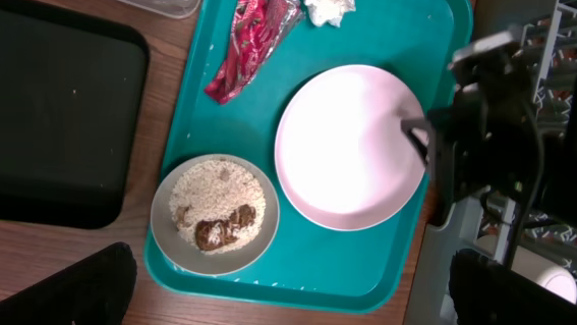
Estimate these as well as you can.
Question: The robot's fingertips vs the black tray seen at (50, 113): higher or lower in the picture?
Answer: Lower.

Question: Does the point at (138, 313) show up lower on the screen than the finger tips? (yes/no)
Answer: Yes.

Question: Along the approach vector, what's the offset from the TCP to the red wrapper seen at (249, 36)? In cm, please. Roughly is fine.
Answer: 27 cm.

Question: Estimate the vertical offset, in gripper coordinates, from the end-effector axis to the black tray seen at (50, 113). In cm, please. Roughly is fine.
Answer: 4 cm down.

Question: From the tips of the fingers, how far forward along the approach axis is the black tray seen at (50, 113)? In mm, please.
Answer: 221 mm.

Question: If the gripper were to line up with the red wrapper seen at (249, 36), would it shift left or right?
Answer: Left.

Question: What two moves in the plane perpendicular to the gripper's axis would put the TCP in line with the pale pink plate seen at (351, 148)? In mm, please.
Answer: 67 mm right, then 101 mm down.

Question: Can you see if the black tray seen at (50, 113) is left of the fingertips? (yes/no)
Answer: Yes.

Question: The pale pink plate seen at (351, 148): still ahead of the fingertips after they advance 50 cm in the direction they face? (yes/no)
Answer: No.

